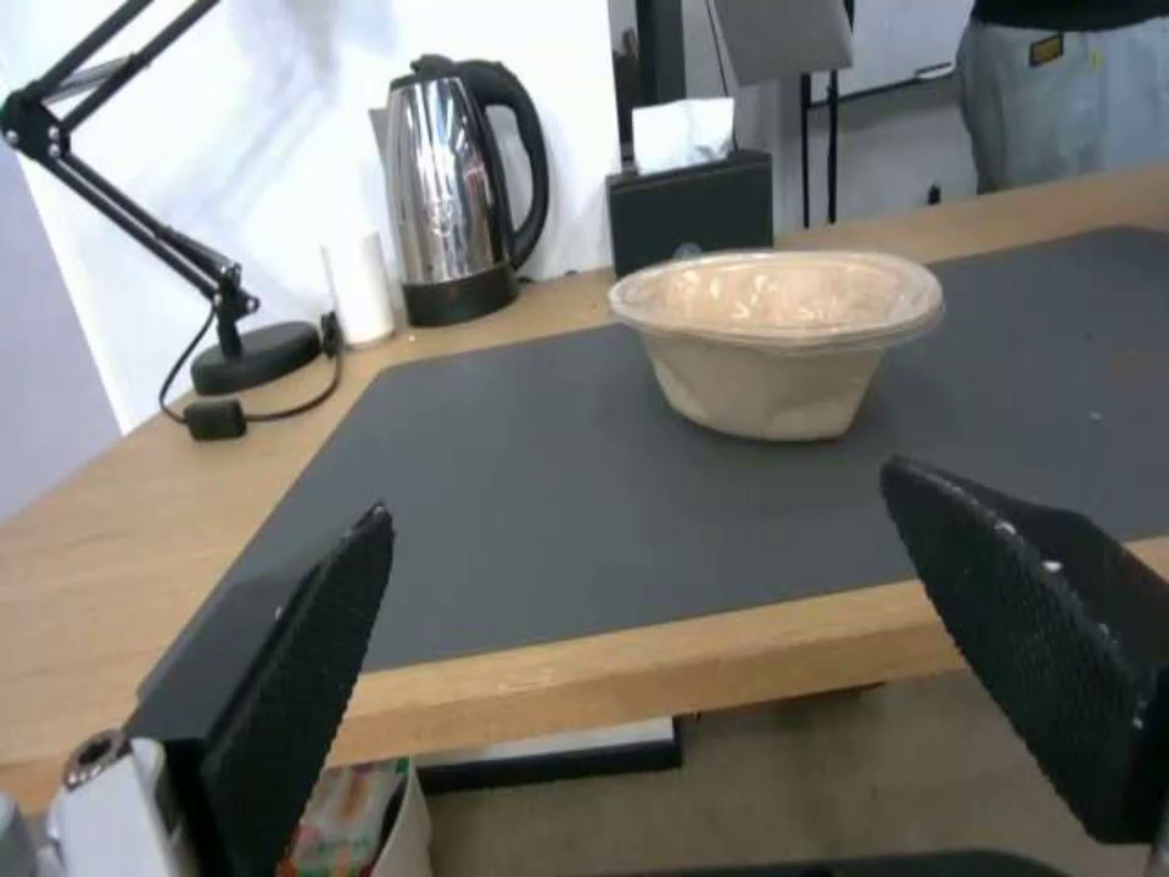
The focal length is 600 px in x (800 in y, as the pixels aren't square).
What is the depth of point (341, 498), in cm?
37.1
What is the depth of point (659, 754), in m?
1.11
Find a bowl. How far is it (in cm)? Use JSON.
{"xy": [777, 335], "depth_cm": 28.9}
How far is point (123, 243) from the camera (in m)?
0.80
